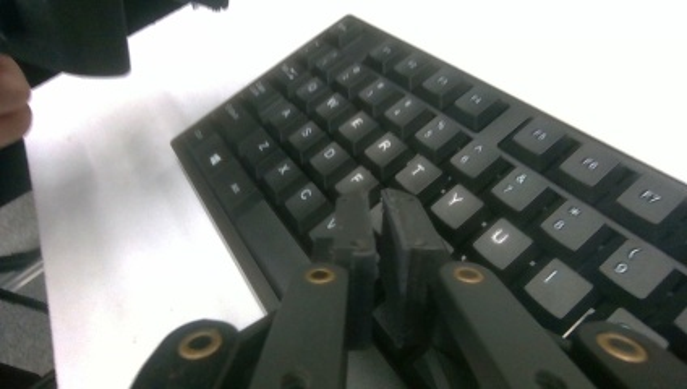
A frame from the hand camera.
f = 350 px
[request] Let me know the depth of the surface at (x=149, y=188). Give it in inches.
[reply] about 7.6 in
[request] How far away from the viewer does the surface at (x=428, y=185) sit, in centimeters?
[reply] about 12.7 cm
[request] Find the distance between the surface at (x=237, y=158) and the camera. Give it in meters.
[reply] about 0.167 m
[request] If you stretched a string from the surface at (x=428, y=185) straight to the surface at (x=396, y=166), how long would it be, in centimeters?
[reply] about 1.7 cm
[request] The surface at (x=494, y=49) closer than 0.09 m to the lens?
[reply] no
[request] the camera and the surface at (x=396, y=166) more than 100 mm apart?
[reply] yes
